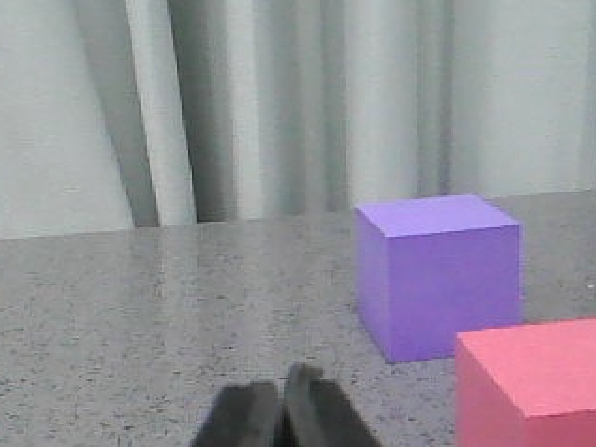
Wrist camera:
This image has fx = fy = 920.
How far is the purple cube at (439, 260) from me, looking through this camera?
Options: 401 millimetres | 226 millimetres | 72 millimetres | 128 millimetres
401 millimetres
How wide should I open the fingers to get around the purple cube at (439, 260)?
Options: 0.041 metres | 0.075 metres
0.075 metres
